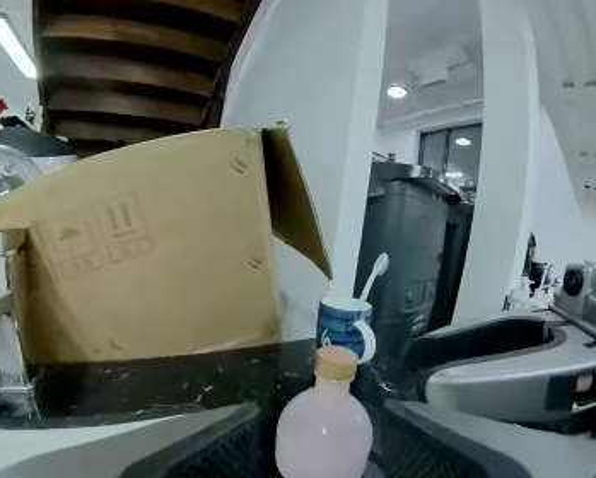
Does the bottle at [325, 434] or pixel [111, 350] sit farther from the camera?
pixel [111, 350]
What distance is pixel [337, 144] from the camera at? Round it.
0.73 meters
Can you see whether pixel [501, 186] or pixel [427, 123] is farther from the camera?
pixel [427, 123]
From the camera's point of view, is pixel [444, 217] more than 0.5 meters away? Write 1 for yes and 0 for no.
1
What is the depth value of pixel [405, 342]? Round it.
0.95 meters
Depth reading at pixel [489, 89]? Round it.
1.07 meters
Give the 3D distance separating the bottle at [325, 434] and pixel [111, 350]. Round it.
0.30 meters
